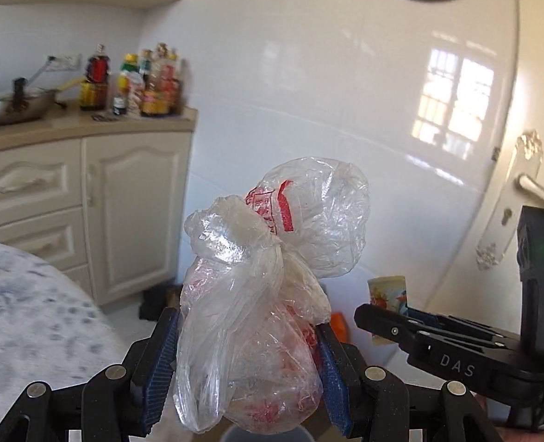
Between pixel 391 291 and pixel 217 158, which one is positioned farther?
pixel 217 158

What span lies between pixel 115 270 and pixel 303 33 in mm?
1013

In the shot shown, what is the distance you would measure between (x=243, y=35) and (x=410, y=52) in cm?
51.5

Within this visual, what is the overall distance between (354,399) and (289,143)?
29.71 inches

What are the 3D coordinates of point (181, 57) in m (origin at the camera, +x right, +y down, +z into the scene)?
(-0.335, -0.650, 0.969)

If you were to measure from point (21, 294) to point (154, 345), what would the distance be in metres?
0.267

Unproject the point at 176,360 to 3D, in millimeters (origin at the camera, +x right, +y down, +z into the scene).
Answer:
(-33, 49, 90)

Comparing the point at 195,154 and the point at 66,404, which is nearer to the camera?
the point at 66,404

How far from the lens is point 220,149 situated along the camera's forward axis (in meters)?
0.939

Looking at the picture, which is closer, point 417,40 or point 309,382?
point 309,382

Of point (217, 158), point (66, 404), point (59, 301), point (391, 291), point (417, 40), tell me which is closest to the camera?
point (66, 404)

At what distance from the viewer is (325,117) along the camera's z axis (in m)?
0.696

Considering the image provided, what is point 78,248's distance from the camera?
0.803 metres

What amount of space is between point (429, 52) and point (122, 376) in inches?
28.45

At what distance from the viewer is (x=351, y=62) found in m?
0.618

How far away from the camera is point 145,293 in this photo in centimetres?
113.9

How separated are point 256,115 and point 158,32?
0.724 m

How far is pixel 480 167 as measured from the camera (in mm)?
491

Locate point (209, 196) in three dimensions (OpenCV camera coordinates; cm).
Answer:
(-21.8, -9.0, 101.4)

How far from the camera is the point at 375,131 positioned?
24.69 inches

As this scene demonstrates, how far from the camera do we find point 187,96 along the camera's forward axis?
0.986m

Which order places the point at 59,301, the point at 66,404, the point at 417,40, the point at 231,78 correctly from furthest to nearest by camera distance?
the point at 231,78 → the point at 417,40 → the point at 59,301 → the point at 66,404

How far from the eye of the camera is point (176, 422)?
0.553 ft
